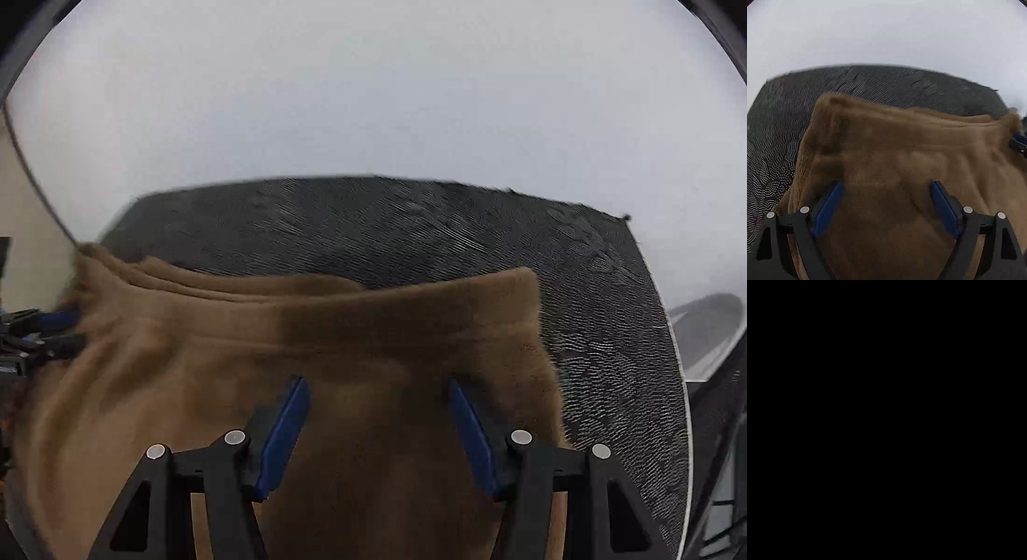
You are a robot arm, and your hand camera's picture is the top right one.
**what is distance of the white table at pixel [889, 39] to the camera
[A] 0.217 m [B] 0.144 m [C] 0.326 m**
A

**what is distance of the spot at [916, 123] to the camera
[A] 0.048 m [B] 0.142 m [C] 0.028 m [D] 0.083 m**
B

**what is distance of the brown fleece garment at pixel [910, 155] to the camera
[A] 0.272 m [B] 0.189 m [C] 0.131 m [D] 0.392 m**
C

